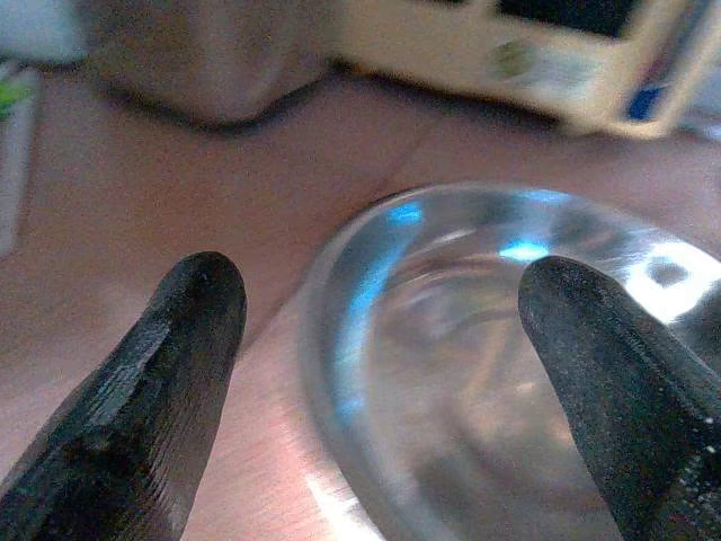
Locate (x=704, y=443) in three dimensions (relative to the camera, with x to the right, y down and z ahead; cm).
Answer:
(4.3, 2.2, 5.7)

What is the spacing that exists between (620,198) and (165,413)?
0.860ft

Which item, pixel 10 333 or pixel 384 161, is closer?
pixel 10 333

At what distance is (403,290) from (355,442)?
0.064 meters

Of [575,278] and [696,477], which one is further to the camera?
[575,278]

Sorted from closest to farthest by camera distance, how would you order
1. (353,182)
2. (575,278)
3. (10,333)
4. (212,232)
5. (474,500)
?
(575,278) < (474,500) < (10,333) < (212,232) < (353,182)

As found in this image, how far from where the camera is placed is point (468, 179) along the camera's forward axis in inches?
9.67

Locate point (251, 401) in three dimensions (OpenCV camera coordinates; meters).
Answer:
(-0.034, 0.039, 0.138)

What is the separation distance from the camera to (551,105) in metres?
0.277

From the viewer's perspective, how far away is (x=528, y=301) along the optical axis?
0.102 meters

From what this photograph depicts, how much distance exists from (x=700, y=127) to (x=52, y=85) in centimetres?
43.4

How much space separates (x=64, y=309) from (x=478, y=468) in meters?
0.148

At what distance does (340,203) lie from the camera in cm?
21.6

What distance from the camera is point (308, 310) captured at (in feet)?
0.537

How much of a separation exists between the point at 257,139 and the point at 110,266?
4.35 inches

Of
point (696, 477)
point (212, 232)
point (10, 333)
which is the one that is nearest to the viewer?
point (696, 477)

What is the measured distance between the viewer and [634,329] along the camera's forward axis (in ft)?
0.238

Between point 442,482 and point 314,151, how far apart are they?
181 mm

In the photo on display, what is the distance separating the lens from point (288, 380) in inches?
5.67

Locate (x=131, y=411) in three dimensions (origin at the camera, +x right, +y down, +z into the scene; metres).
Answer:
(-0.030, 0.018, 0.058)

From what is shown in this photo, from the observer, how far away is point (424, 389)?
15.0 cm

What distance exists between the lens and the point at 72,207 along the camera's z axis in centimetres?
19.8

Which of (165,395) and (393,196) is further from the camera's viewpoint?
(393,196)
